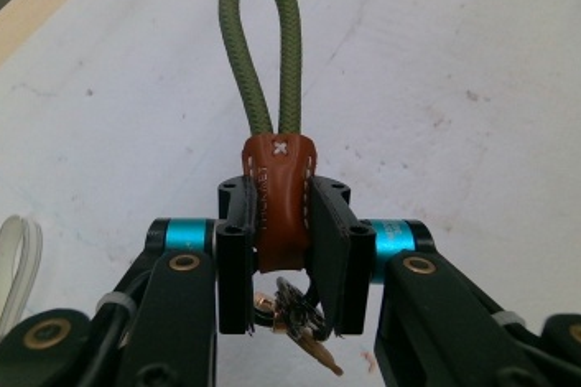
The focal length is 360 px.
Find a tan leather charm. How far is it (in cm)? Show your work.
Pixel: (278, 155)
Endpoints: (278, 134), (278, 269)
Apparent size = 269 − 134 = 135 px
Physical size ≈ 4.5 cm
Distance from the camera = focal length × physical size / apparent size = 360 × 4.5 / 135 = 12.0 cm
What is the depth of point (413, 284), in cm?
6.6
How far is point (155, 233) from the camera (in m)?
0.087
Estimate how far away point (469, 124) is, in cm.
23.8
